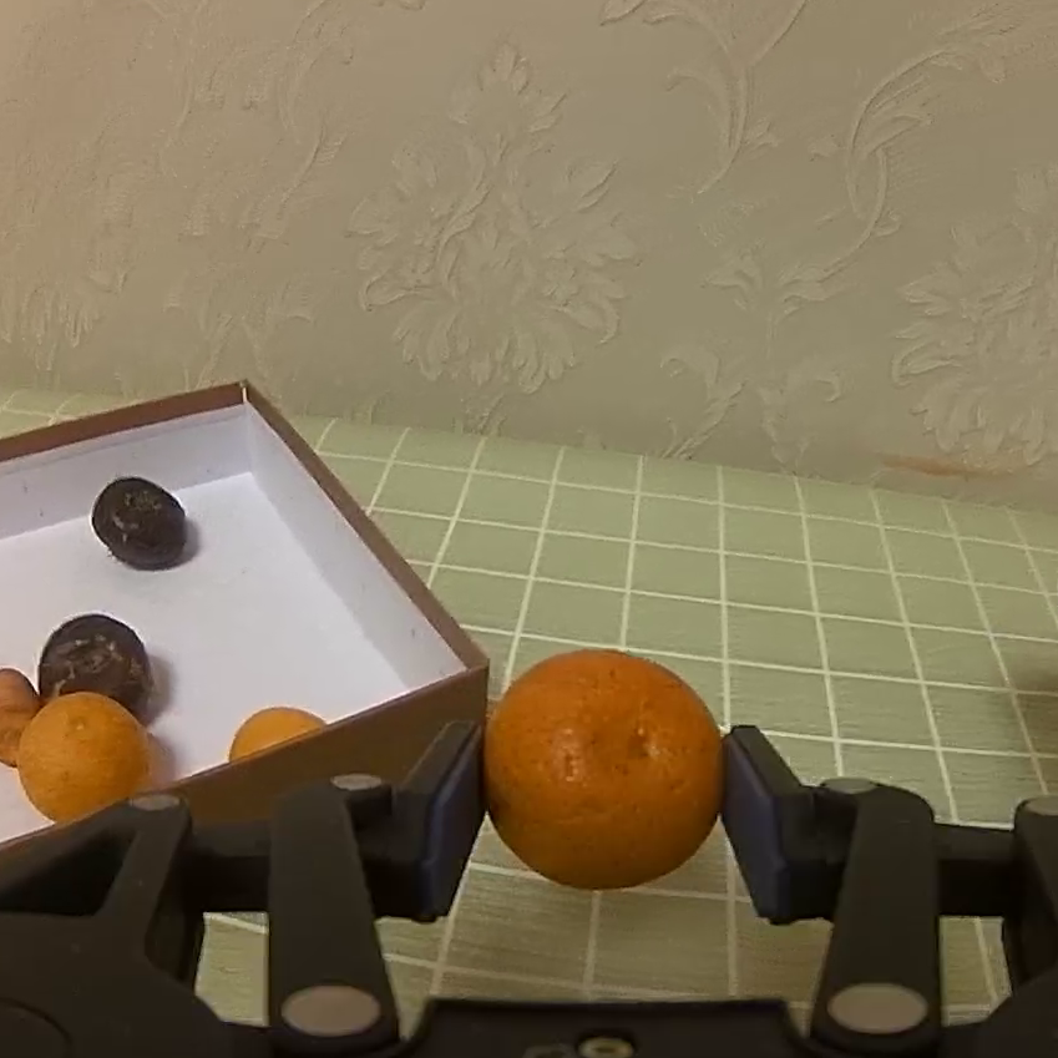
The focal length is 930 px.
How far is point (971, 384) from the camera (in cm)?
44.9
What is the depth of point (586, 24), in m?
0.370
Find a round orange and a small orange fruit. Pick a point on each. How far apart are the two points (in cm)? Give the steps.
Round orange: at (600, 745), depth ≈ 13.8 cm
Small orange fruit: at (80, 757), depth ≈ 21.6 cm
Gap in the image plane ≈ 14.4 cm
Depth gap = 21.6 − 13.8 = 7.8 cm
Distance = √(gap in the image plane² + depth gap²) = √(14.4² + 7.8²) = 16.4 cm
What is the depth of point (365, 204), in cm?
41.8
